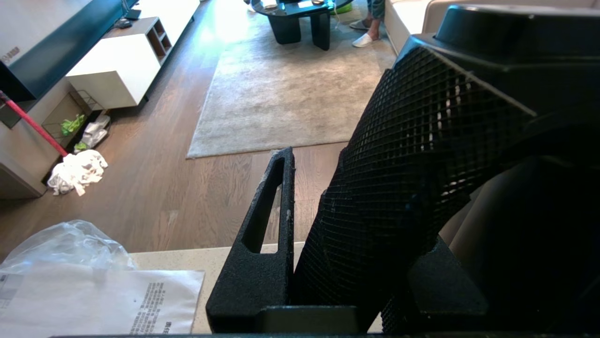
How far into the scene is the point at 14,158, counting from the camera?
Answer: 1.87 m
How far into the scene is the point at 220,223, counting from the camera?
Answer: 1.67 m
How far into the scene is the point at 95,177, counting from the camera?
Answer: 2.04 m
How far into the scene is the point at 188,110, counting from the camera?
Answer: 2.41 m
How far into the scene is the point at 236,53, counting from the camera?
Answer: 2.92 m
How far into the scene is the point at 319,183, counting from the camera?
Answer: 1.76 m
